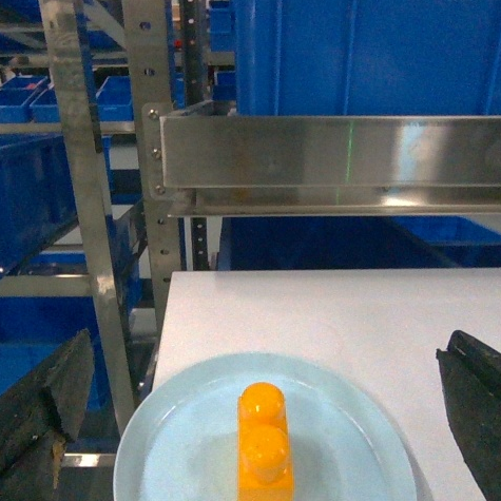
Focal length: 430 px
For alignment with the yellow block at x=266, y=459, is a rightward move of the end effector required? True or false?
true
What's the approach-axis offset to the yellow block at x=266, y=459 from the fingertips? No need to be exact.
7 cm
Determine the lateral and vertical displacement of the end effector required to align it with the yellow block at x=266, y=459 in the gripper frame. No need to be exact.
right by 1 cm, then down by 14 cm
